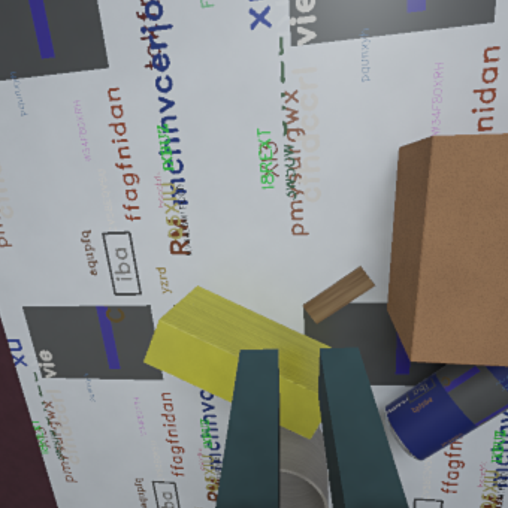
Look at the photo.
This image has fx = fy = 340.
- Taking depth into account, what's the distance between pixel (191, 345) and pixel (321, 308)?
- 125 mm
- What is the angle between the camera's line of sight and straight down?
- 18 deg
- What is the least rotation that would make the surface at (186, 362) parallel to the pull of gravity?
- 90 deg
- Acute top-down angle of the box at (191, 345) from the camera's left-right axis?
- 23 deg
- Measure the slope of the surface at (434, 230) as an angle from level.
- 0 deg
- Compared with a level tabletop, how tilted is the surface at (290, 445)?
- 88 deg
